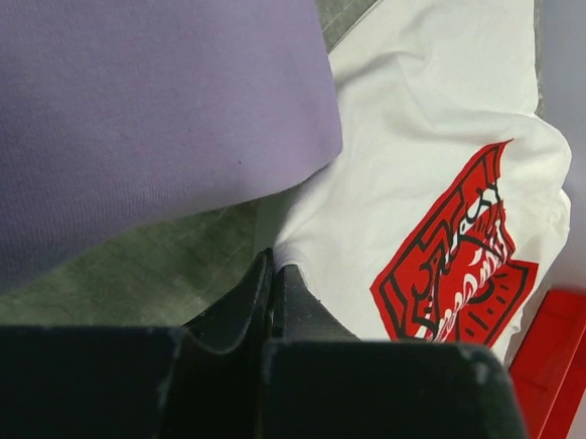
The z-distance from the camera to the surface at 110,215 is 8.3 centimeters.
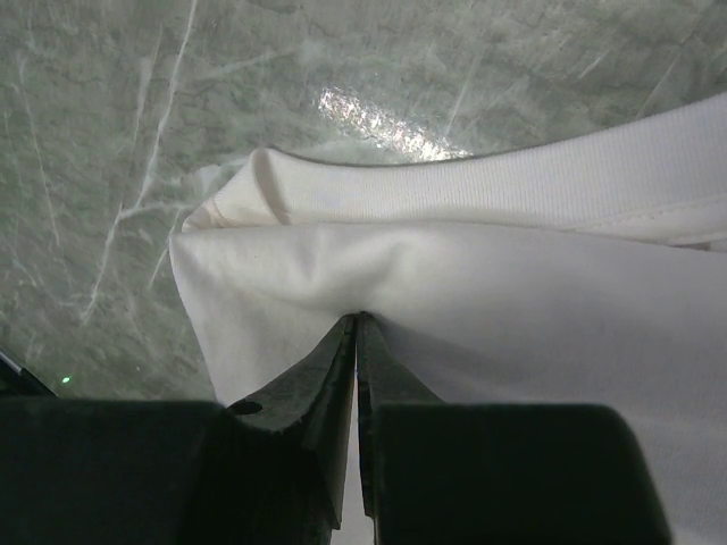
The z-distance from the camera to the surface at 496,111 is 10.9 centimeters.
